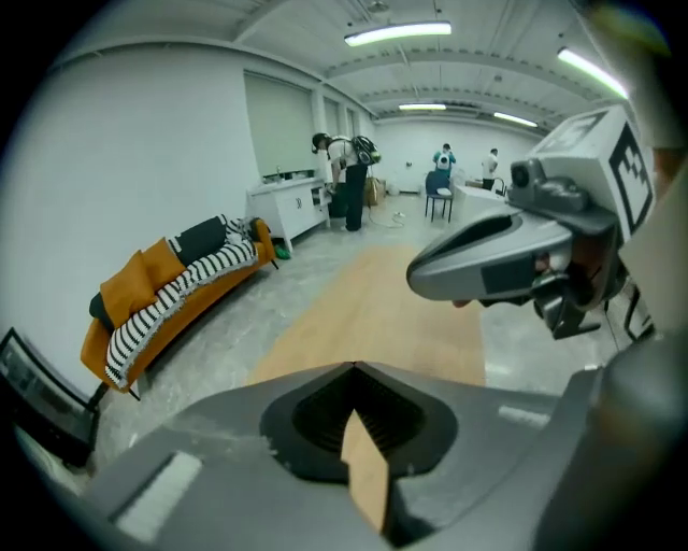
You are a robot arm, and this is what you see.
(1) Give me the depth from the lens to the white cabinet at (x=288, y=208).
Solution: The white cabinet at (x=288, y=208) sits about 1.50 m away.
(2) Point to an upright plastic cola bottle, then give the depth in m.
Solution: There isn't an upright plastic cola bottle in this view.
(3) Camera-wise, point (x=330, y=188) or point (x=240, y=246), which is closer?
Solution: Point (x=240, y=246) sits closer.
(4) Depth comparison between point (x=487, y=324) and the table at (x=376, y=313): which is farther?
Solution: It's point (x=487, y=324).
